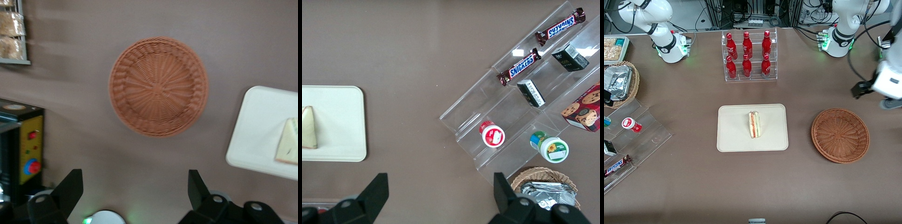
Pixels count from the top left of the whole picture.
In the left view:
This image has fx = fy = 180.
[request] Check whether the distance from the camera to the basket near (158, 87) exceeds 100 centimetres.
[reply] No.
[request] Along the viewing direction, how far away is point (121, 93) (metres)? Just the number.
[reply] 0.576
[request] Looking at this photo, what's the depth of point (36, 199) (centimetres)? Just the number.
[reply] 10.4
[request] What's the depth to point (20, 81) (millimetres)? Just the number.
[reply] 645
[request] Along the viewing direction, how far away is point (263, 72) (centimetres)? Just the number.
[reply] 52.8
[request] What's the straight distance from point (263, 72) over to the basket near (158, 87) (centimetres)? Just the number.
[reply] 31.2
